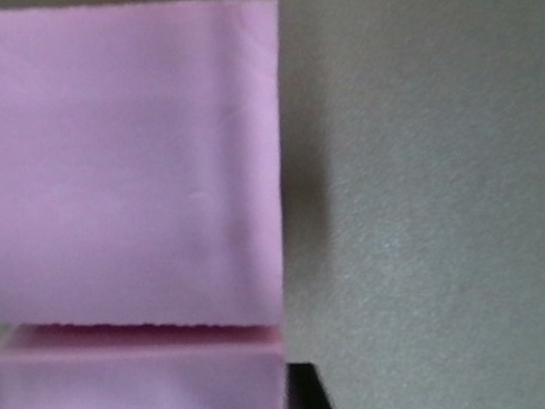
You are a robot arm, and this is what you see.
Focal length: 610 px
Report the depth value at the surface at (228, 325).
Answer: 5.0 inches.
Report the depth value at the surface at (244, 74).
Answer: 4.3 inches.
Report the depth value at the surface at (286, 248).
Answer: 7.1 inches.
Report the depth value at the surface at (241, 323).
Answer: 4.7 inches.
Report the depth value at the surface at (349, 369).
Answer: 7.5 inches.
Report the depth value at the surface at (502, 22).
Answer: 6.6 inches.
